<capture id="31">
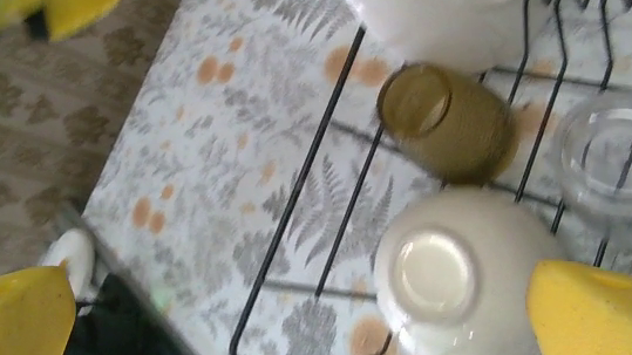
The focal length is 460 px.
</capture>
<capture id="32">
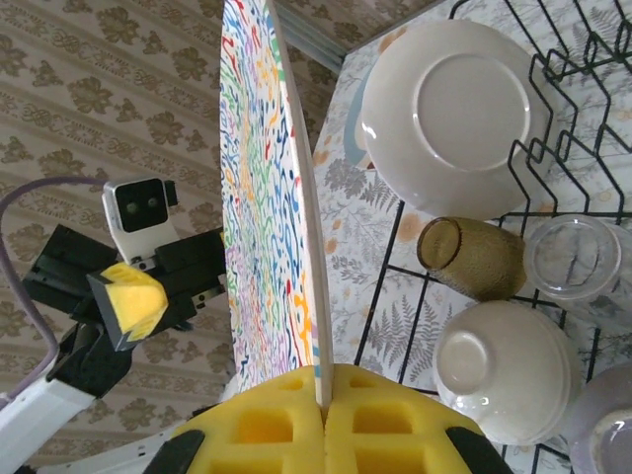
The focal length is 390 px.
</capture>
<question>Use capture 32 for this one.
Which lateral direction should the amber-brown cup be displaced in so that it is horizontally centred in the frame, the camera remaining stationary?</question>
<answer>left</answer>
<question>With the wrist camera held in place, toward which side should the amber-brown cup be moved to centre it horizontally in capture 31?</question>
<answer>left</answer>
